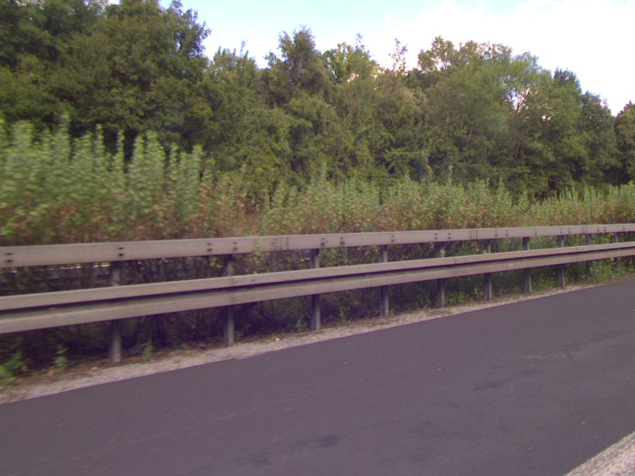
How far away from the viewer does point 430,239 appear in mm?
8970

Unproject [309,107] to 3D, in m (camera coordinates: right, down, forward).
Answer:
(-0.43, -7.45, 33.01)

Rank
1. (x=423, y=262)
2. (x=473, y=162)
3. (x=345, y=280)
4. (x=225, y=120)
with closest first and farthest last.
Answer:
1. (x=345, y=280)
2. (x=423, y=262)
3. (x=225, y=120)
4. (x=473, y=162)

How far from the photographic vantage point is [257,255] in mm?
8256

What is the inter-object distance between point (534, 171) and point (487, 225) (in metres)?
40.6

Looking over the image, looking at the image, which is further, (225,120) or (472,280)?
(225,120)

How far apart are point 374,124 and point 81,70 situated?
2083 centimetres

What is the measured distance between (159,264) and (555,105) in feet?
146

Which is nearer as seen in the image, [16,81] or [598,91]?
[16,81]

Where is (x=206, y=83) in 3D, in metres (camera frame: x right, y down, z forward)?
(-5.76, -7.77, 29.04)

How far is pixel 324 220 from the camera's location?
8.50m

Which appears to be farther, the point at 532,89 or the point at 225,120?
the point at 532,89

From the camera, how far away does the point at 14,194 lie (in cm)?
498

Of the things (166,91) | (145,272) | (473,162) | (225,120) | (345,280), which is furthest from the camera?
(473,162)

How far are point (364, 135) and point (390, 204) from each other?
29351mm

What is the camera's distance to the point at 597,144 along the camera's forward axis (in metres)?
52.1

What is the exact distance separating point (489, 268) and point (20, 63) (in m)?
21.7

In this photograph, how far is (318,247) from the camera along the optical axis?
24.9 feet

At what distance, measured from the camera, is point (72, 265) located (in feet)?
20.5

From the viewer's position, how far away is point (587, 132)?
46.7m

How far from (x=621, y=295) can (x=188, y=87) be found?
2475 centimetres

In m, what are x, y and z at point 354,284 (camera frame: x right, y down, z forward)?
(0.48, 0.58, 7.43)

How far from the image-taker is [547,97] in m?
44.4
